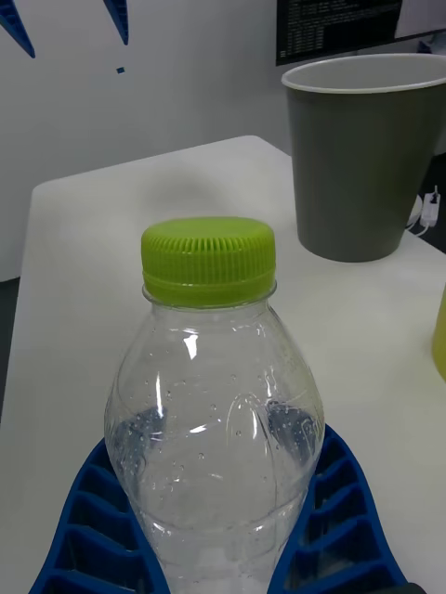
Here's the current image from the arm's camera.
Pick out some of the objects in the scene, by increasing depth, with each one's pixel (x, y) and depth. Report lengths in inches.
1. gray paper cup: [365, 131], 15.4 in
2. black monitor: [306, 29], 54.3 in
3. white cable connector: [429, 215], 74.9 in

